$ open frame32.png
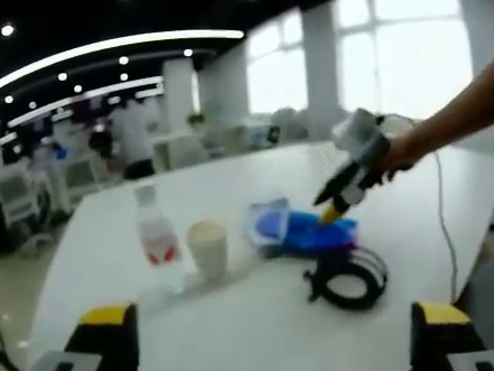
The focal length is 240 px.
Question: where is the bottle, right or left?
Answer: left

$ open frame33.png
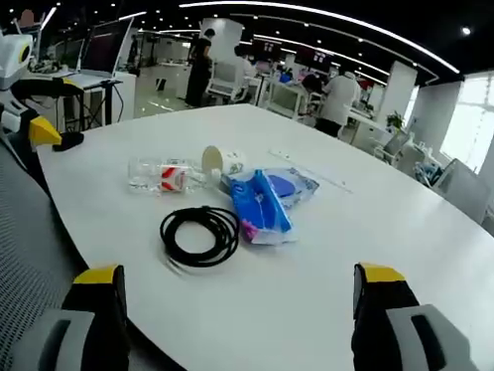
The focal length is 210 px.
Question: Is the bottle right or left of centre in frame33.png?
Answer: left

